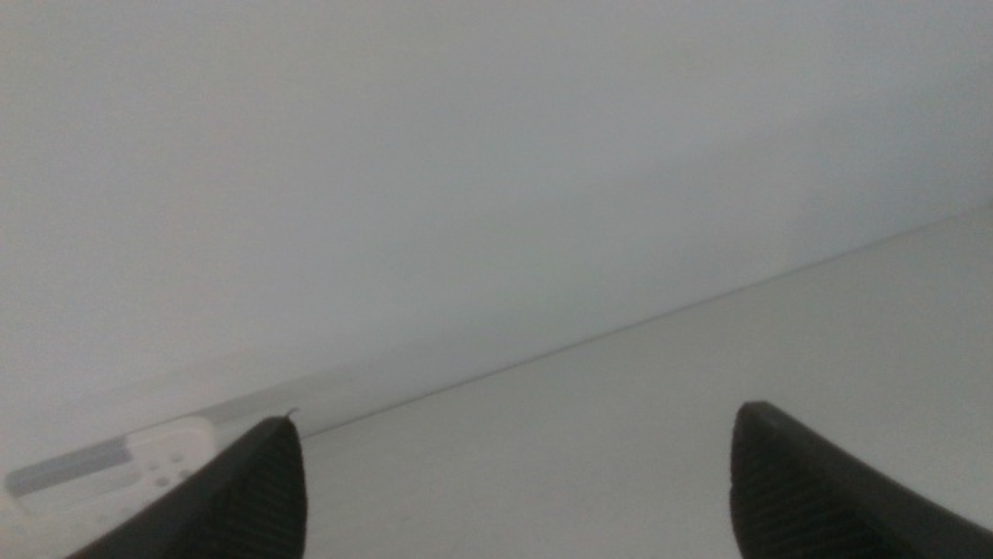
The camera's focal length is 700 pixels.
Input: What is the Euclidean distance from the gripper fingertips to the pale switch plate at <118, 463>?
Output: about 17.0 in
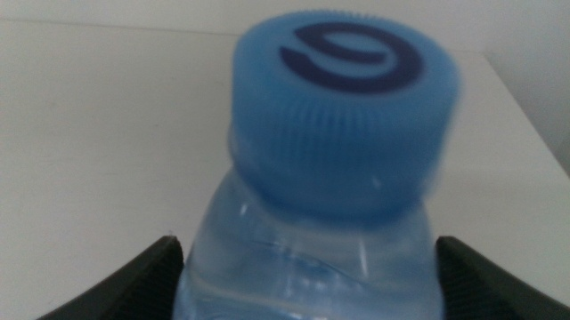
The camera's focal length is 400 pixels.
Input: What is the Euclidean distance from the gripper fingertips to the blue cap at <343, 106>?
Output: about 9.2 in
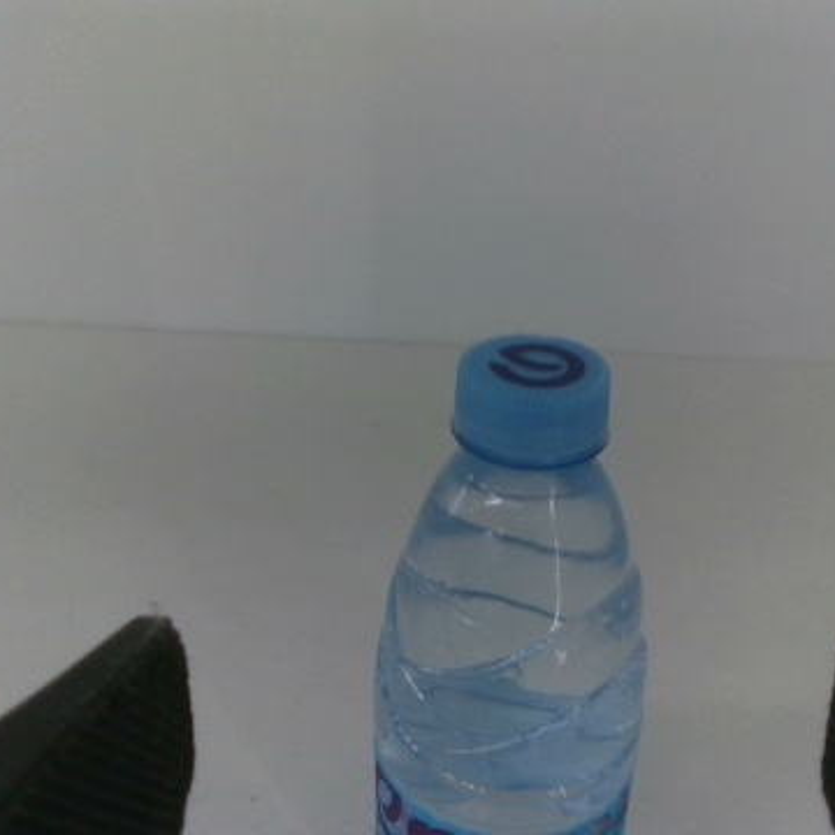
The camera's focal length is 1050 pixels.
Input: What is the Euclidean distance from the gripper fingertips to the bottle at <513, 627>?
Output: about 3.9 in
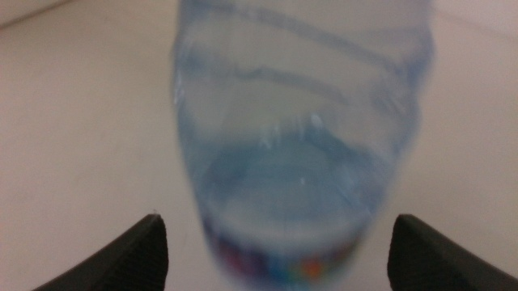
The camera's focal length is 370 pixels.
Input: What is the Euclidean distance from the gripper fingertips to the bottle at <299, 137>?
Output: about 4.8 in
